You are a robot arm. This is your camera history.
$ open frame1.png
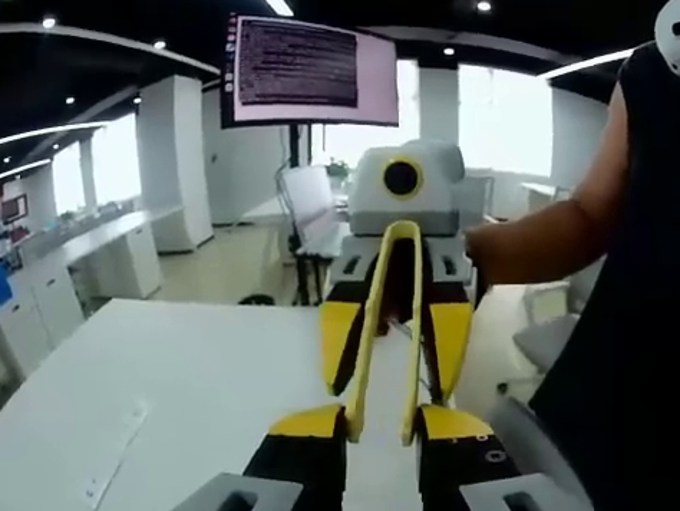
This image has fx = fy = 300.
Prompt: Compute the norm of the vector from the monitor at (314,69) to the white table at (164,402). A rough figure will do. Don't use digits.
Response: ninety-four centimetres

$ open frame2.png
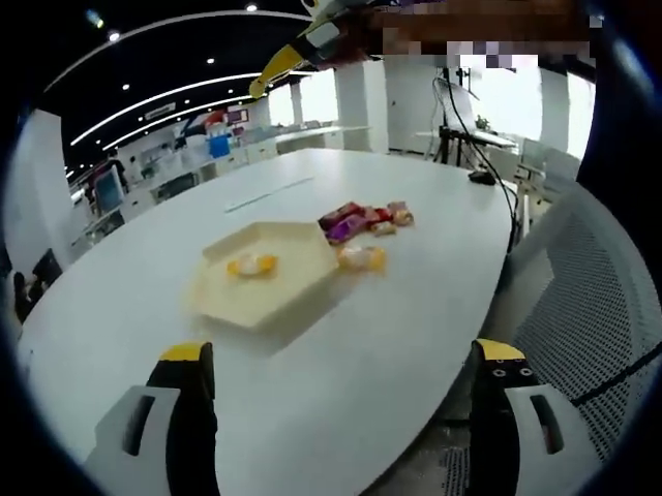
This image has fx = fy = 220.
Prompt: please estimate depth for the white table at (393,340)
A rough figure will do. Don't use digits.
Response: twenty centimetres

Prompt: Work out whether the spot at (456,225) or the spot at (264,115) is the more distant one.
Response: the spot at (264,115)

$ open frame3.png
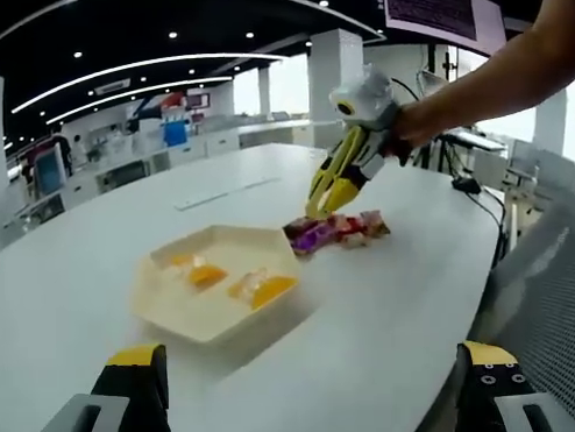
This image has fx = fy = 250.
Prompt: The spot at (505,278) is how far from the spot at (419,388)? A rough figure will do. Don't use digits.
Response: twenty-four centimetres

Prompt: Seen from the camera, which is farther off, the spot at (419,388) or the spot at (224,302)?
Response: the spot at (224,302)

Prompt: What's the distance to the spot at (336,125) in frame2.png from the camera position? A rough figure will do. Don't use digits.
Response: four hundred thirty-five centimetres

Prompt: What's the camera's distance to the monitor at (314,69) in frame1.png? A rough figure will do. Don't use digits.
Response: seventy-seven centimetres

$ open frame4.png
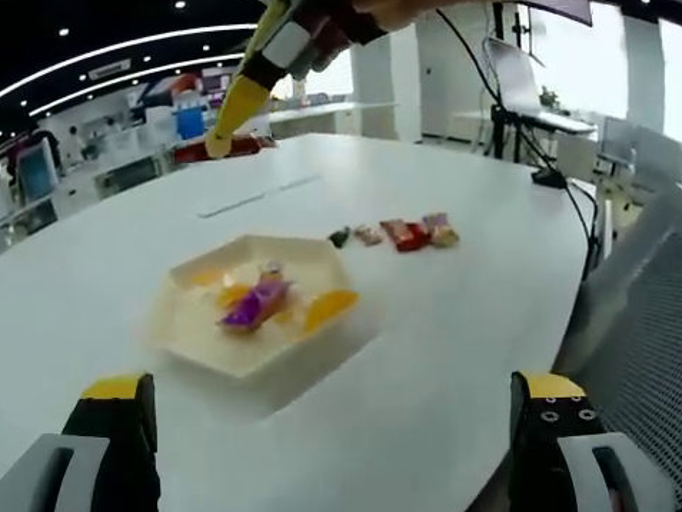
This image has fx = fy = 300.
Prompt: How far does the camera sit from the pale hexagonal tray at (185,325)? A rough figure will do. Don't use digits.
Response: twenty-seven centimetres

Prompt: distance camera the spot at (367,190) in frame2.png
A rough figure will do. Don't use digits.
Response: fifty-four centimetres

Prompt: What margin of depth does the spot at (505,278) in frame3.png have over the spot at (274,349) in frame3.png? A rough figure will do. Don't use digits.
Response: four centimetres

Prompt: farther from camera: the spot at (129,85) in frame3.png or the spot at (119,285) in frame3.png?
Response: the spot at (129,85) in frame3.png

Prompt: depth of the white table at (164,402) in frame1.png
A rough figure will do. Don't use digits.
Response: fifty-three centimetres

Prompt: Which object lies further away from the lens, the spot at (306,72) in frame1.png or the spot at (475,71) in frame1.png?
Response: the spot at (475,71) in frame1.png

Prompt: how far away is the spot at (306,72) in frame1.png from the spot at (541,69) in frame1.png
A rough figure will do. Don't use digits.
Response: four hundred ninety-nine centimetres

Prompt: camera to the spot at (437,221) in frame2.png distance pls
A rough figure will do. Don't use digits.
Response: thirty-eight centimetres

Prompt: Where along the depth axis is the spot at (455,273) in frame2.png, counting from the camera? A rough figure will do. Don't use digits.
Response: twenty-six centimetres

